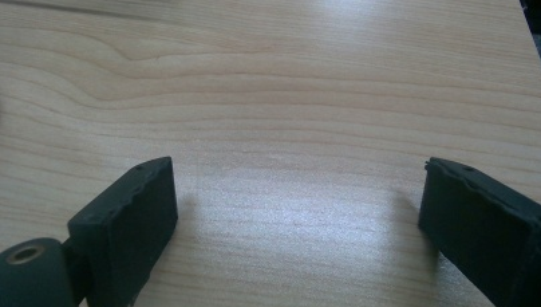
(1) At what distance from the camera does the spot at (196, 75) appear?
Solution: 13.4 cm.
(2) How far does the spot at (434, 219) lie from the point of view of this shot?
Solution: 8.4 cm.
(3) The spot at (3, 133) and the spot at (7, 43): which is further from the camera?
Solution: The spot at (7, 43).
